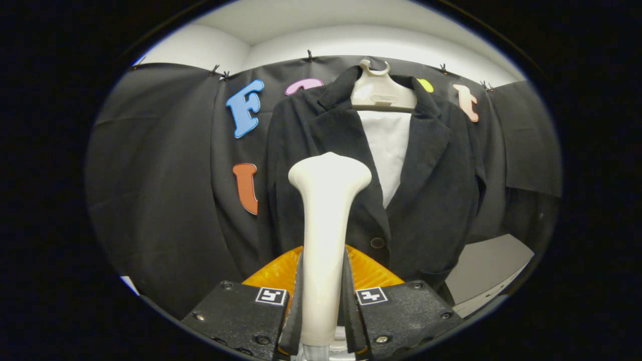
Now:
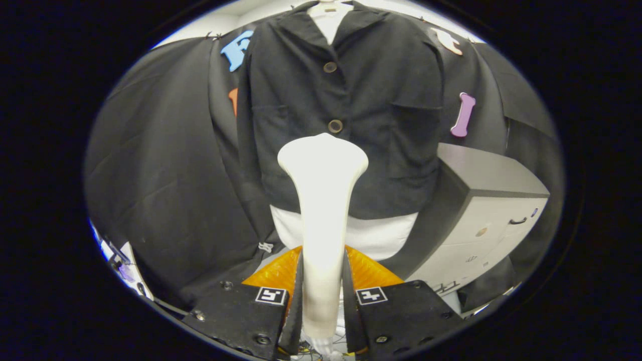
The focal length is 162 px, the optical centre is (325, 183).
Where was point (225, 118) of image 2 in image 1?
[229, 198]
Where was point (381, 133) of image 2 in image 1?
hidden
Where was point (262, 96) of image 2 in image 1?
hidden
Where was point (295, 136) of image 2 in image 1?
hidden
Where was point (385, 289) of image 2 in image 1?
on the gripper
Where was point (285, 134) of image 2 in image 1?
hidden
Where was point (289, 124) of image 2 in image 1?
hidden
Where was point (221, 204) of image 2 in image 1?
[222, 277]
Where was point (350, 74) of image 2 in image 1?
[402, 246]
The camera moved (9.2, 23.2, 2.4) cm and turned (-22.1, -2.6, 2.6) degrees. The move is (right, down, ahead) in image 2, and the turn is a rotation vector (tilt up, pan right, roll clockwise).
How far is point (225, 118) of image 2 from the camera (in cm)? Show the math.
In image 1: (229, 198)
Lens distortion: too large to triangulate
Depth ~ 70.0 cm
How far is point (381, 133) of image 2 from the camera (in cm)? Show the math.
In image 1: hidden, so can't triangulate
Depth ~ 24.6 cm
